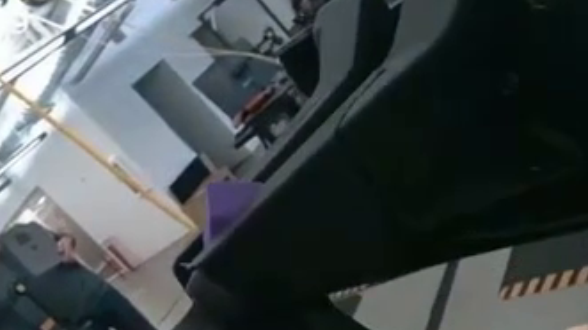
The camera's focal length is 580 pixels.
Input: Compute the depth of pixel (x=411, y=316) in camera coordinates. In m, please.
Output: That's 2.72 m.
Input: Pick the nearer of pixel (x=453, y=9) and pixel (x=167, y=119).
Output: Pixel (x=453, y=9) is nearer the lens.
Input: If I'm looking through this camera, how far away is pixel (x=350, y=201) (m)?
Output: About 0.09 m.
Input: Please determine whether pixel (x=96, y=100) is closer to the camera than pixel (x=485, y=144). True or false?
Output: false
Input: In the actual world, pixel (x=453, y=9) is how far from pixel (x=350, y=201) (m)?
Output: The distance is about 0.03 m.
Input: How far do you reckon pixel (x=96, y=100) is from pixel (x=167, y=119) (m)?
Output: I get 0.68 m.
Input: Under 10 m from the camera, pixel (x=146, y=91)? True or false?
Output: true
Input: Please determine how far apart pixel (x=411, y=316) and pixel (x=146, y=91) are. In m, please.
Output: Around 3.56 m, point to point.
